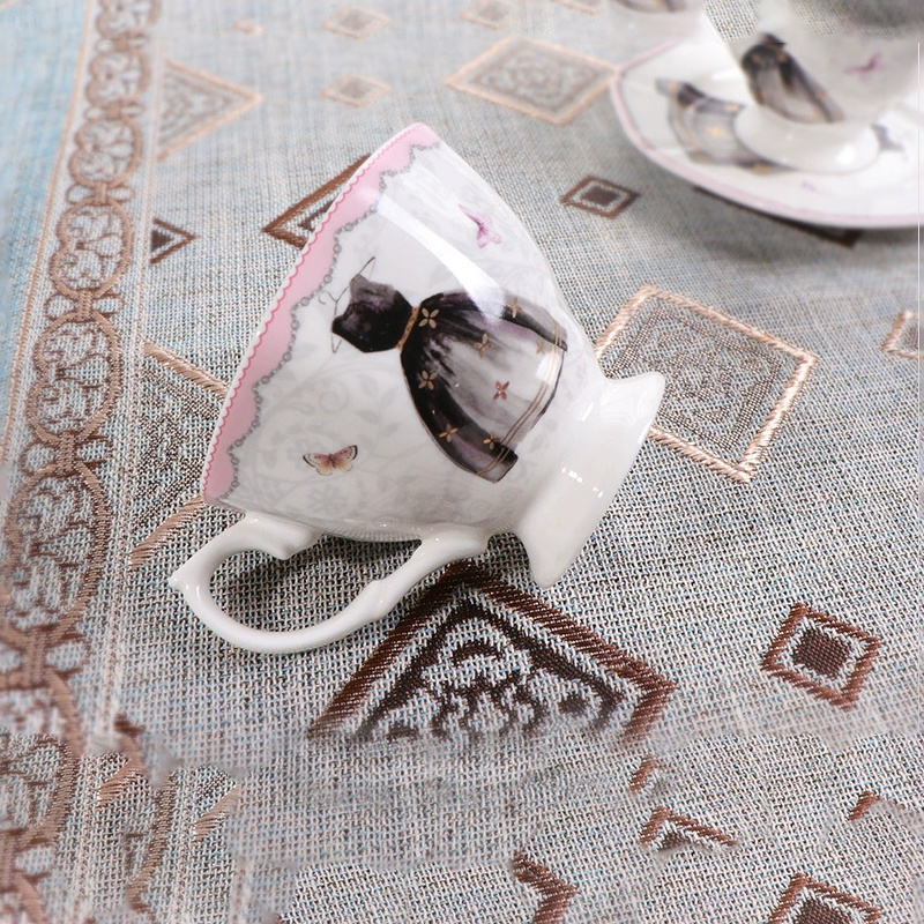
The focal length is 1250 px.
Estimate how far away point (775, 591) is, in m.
0.28
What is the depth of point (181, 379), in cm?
32.3
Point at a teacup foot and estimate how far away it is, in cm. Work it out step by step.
Position in the image: (589, 471)
Edges: (534, 575), (647, 372)
Size in pixels = √((647 − 534)² + (575 − 372)²) = 232 px
Physical size ≈ 5.0 cm
Distance = focal length × physical size / size in pixels = 1250 × 5.0 / 232 = 26.9 cm
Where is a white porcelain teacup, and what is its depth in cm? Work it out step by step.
Position in the image: (416, 397)
Edges: (254, 647), (522, 226)
Size in pixels = √((522 − 254)² + (647 − 226)²) = 499 px
Physical size ≈ 10.0 cm
Distance = focal length × physical size / size in pixels = 1250 × 10.0 / 499 = 25.1 cm
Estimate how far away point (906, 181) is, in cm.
35.6
